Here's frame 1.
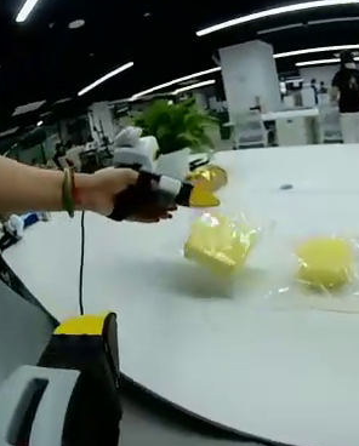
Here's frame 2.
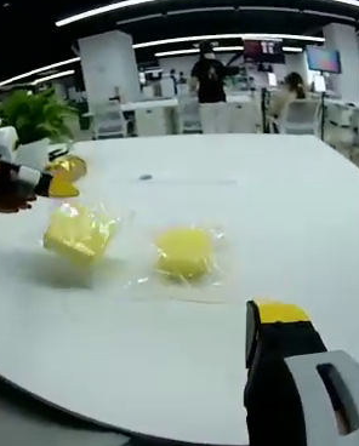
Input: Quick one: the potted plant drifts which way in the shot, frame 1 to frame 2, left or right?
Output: Left.
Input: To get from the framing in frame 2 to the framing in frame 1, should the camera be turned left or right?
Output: Left.
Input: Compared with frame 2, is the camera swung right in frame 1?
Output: No.
